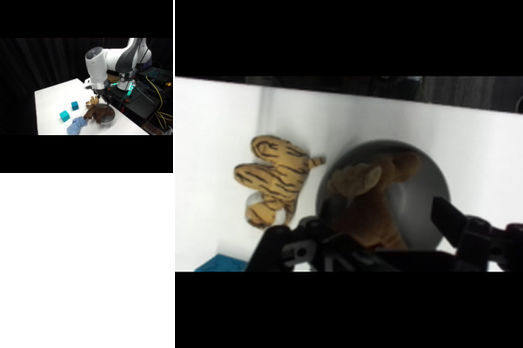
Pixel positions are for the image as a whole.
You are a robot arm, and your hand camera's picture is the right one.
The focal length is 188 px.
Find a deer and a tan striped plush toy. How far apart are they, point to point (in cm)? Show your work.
Deer: at (362, 204), depth: about 23.0 cm
Tan striped plush toy: at (271, 177), depth: about 24.1 cm
Gap in the image plane: about 11.9 cm
Depth gap = 24.1 - 23.0 = 1.1 cm
Straight-line distance = sqrt(gap in the image plane^2 + depth gap^2) = sqrt(11.9^2 + 1.1^2) = 12.0 cm
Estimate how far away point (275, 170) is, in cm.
24.3
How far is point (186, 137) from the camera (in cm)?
28.7
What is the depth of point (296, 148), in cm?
25.9
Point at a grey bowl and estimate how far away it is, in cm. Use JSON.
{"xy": [418, 193], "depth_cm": 29.4}
